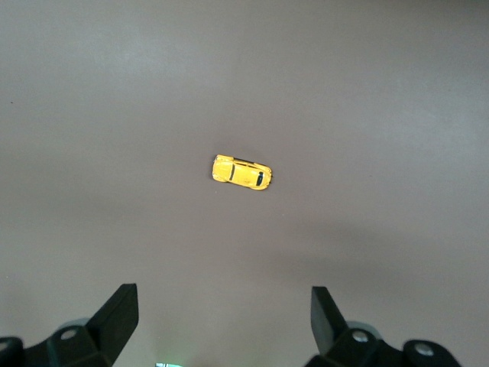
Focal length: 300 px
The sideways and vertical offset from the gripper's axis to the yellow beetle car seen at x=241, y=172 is 0.6 cm right and 4.0 cm up.
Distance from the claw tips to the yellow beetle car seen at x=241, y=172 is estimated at 35.9 cm.
